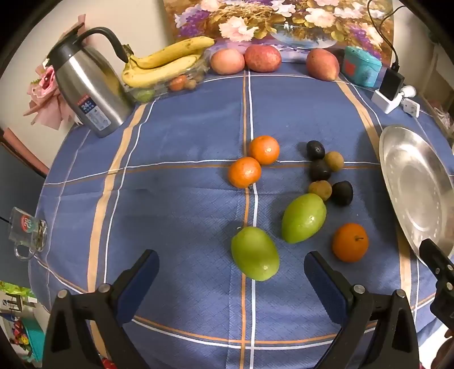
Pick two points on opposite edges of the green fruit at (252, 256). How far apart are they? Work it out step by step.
Real size ≈ 3.8 cm
Opposite edges: (238, 268), (272, 240)
Apparent size = √((272 - 238)² + (268 - 240)²) = 44 px
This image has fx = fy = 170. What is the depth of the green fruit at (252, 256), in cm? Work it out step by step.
Distance from the camera = focal length × real size / apparent size = 170 × 3.8 / 44 = 14.7 cm
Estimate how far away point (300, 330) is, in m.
0.129
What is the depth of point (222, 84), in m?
0.292
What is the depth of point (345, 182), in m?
0.163
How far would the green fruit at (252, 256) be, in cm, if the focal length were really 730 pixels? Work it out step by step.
Distance from the camera = focal length × real size / apparent size = 730 × 3.8 / 44 = 63.0 cm
